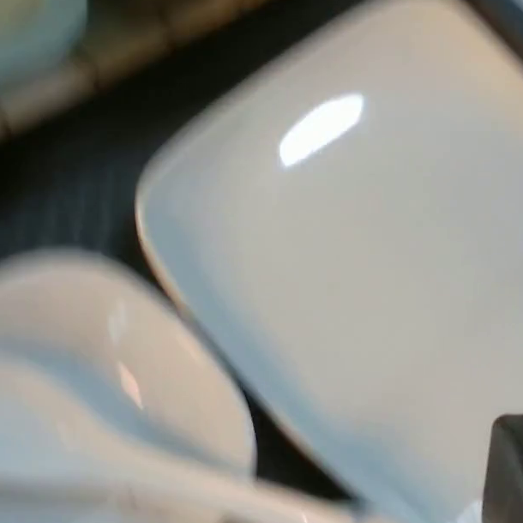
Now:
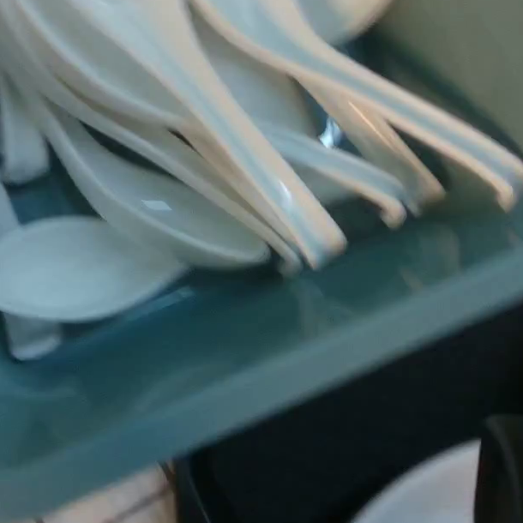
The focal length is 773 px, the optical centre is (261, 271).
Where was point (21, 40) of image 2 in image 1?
out of view
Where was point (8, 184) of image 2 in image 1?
out of view
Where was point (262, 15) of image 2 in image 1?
out of view
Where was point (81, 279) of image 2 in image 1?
out of view
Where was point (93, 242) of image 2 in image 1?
out of view
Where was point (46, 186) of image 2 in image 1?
out of view
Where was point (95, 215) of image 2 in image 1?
out of view
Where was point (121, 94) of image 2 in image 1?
out of view
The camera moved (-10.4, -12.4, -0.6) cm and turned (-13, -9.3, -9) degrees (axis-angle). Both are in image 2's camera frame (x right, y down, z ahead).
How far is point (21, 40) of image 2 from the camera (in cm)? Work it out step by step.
Match in image 1: out of view, so can't triangulate
Depth by eye ≈ 22.6 cm
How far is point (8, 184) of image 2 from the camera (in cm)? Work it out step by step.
Match in image 1: out of view, so can't triangulate
Depth by eye ≈ 26.2 cm
